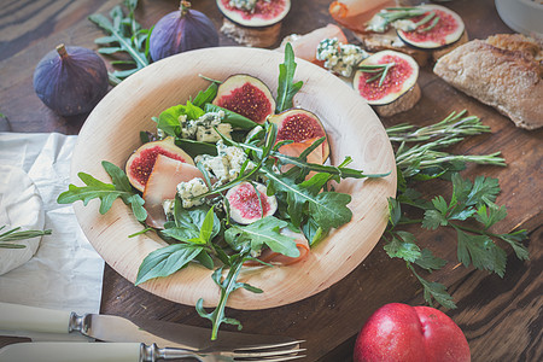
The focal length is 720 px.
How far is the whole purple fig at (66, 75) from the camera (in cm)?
55.0
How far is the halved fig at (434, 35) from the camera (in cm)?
60.9
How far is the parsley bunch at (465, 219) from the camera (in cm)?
50.8
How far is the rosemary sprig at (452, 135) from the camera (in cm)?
55.2
